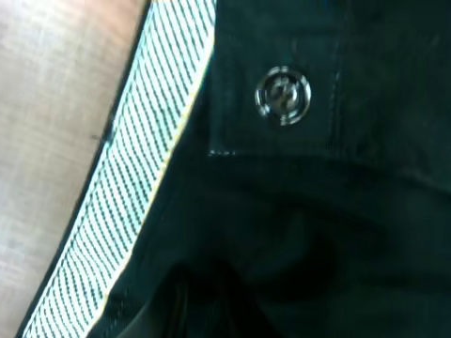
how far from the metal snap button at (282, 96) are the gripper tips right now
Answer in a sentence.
The Euclidean distance from the gripper fingertips to the metal snap button at (282, 96) is 0.060m.
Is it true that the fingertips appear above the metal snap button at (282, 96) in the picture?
No.
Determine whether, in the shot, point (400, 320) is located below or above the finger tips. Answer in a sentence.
In the shot, point (400, 320) is below the finger tips.
